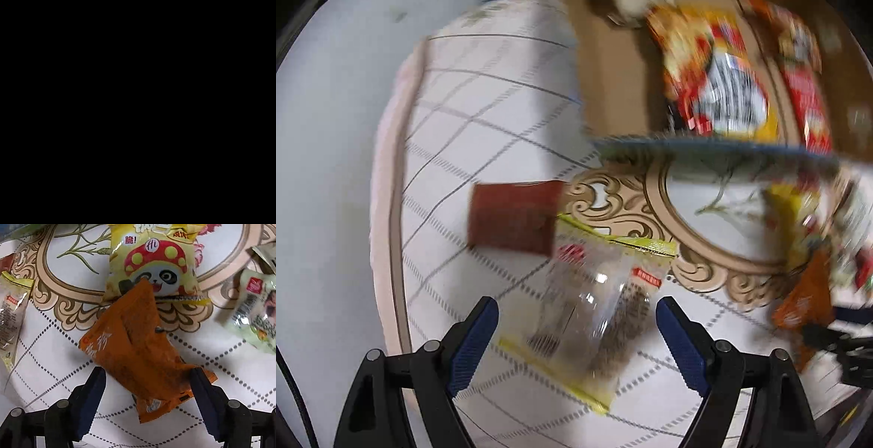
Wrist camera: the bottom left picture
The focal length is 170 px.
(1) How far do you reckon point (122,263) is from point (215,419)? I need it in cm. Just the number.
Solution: 13.2
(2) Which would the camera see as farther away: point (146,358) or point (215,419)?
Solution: point (146,358)
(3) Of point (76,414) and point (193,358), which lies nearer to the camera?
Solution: point (76,414)
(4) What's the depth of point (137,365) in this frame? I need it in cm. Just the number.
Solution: 10.3
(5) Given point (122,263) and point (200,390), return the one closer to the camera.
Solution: point (200,390)
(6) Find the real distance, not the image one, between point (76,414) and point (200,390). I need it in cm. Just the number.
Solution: 6.2
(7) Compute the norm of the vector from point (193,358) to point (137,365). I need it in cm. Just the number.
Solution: 5.1
